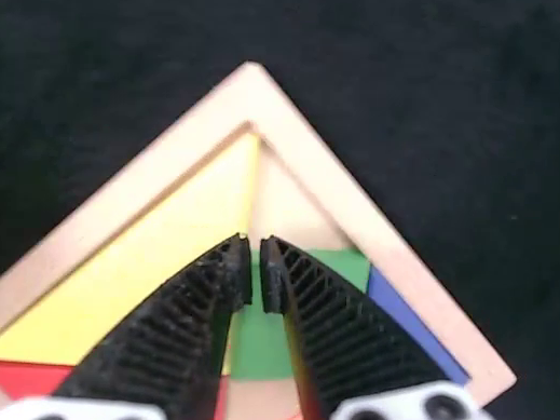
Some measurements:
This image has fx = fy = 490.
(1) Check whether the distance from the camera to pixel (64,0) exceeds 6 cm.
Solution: Yep
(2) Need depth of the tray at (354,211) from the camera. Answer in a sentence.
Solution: That's 14.2 cm.
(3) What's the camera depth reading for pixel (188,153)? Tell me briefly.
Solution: Depth: 13.6 cm.
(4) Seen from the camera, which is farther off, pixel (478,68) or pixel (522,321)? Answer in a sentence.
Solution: Pixel (522,321) is deeper.
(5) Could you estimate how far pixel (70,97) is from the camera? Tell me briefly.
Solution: Roughly 13.3 cm from the viewpoint.
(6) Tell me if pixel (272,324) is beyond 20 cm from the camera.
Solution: Nope
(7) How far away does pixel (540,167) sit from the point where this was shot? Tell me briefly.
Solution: About 14.1 cm from the camera.
